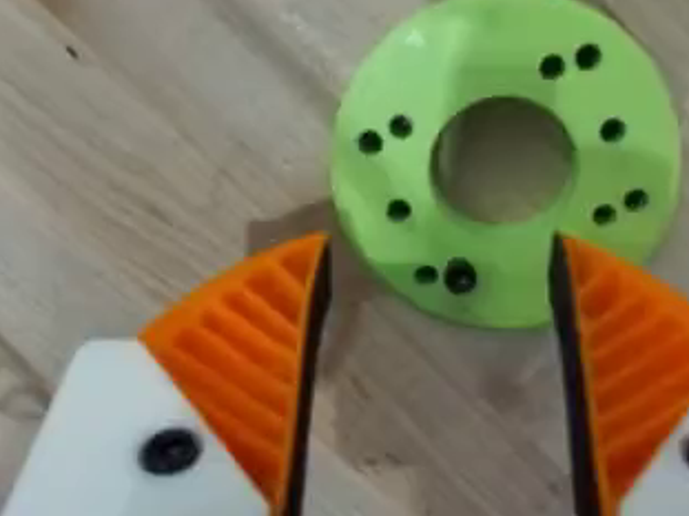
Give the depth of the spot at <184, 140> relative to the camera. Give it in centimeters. roughly 23.6 cm
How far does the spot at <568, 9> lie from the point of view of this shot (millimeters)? roughly 194 mm
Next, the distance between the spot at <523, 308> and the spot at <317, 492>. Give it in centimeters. roughly 9.3 cm
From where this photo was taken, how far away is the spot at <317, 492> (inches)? roughly 10.2 in
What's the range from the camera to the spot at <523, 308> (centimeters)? roughly 21.7 cm
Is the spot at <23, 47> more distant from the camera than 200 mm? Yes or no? yes
